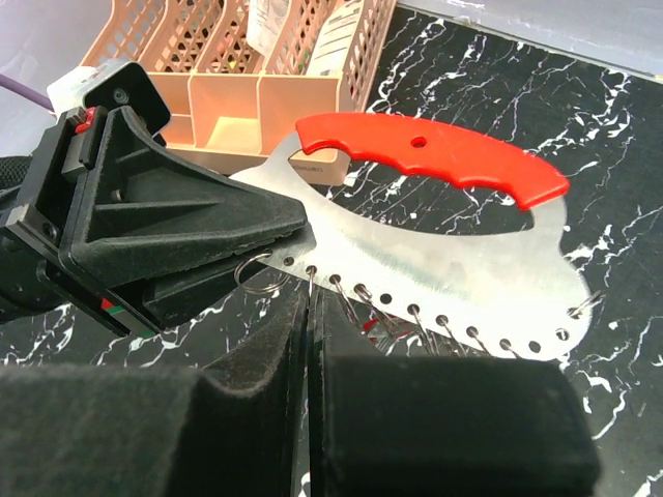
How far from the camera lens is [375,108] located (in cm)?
46.7

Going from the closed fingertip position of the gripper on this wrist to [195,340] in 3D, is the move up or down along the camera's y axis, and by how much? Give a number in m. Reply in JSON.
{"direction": "down", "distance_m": 0.068}

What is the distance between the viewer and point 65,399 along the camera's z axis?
1.24 inches

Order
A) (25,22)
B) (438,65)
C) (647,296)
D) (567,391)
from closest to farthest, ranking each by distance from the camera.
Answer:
(567,391) < (647,296) < (438,65) < (25,22)

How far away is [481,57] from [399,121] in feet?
1.199

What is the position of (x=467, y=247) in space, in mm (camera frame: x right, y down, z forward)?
(48, -2, 144)

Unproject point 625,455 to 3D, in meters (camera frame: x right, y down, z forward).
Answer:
(0.205, 0.142, 0.282)

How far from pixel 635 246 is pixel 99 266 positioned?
0.394 metres

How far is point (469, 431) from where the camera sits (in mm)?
30

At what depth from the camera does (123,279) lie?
15.0 cm

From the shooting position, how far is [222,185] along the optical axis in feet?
0.558

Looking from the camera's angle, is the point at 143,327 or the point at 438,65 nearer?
the point at 143,327

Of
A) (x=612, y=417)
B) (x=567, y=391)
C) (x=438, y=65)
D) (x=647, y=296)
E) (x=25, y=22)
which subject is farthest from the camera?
(x=25, y=22)

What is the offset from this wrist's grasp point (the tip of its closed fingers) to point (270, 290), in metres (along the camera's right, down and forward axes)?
(-0.051, 0.020, 0.243)

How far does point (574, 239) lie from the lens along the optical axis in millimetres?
356

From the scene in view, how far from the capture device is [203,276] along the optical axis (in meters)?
0.163

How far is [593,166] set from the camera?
382 millimetres

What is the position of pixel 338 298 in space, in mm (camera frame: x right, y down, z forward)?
(2, 16, 140)

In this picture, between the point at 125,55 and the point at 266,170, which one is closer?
the point at 266,170

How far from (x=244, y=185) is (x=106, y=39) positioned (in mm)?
472

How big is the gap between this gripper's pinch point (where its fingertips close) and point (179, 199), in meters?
0.072

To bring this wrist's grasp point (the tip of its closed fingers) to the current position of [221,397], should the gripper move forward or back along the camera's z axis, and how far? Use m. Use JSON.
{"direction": "back", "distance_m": 0.108}

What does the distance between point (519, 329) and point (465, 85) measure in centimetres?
40.1

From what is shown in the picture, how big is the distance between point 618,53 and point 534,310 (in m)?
0.445

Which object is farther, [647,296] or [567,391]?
[647,296]

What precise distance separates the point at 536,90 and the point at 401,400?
49.0 cm

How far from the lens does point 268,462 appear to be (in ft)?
0.211
